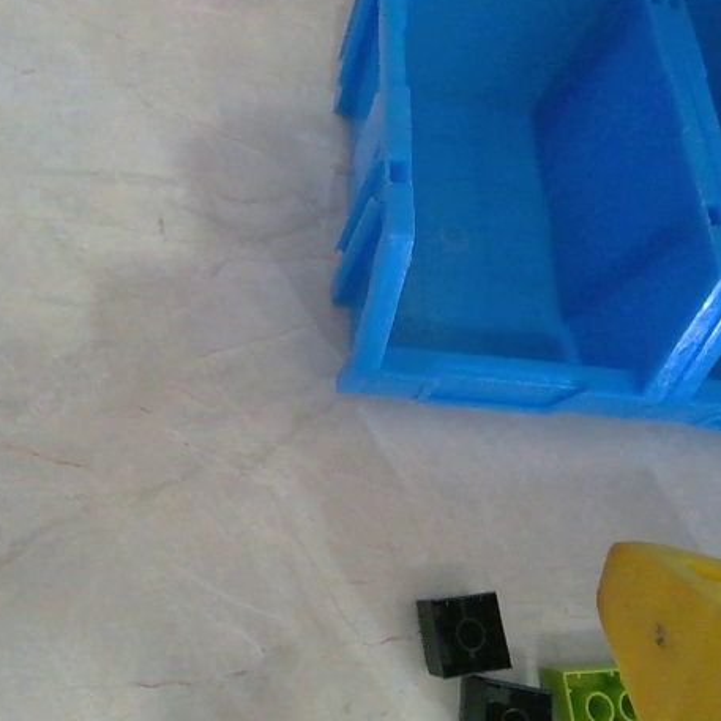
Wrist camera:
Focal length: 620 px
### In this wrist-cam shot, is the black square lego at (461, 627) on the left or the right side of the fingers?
right

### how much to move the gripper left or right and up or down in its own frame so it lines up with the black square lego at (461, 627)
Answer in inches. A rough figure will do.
right 3 in; down 6 in

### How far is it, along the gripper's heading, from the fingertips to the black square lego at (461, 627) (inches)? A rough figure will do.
approximately 5 in

